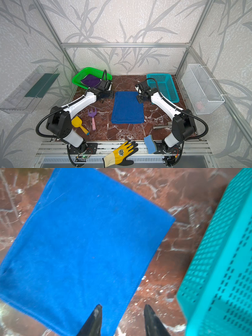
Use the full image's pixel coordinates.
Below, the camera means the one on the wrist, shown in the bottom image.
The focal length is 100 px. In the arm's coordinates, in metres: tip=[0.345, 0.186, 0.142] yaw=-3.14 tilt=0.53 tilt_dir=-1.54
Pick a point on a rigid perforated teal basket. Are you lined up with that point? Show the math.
Rigid perforated teal basket: at (232, 253)
Where the gripper would land: (121, 279)
Error right in the image ~ 0.134 m
Error up in the image ~ 0.050 m
Image right, in the arm's axes = (cos(yaw), sin(yaw)) = (cos(-3.14), sin(-3.14)) = (-1.000, -0.002)
Image up, in the arm's axes = (-sin(yaw), cos(yaw)) = (0.002, -1.000)
Move = error right * image right + error up * image up = 0.134 * (-1.000, -0.002) + 0.050 * (0.002, -1.000) = (-0.134, -0.050) m
Target = tip + move = (0.345, 0.186) + (-0.134, -0.050) = (0.211, 0.136) m
Length of the move = sqrt((-0.134)**2 + (-0.050)**2) = 0.143 m
Lined up (within 0.02 m)? 0.143 >= 0.02, so no
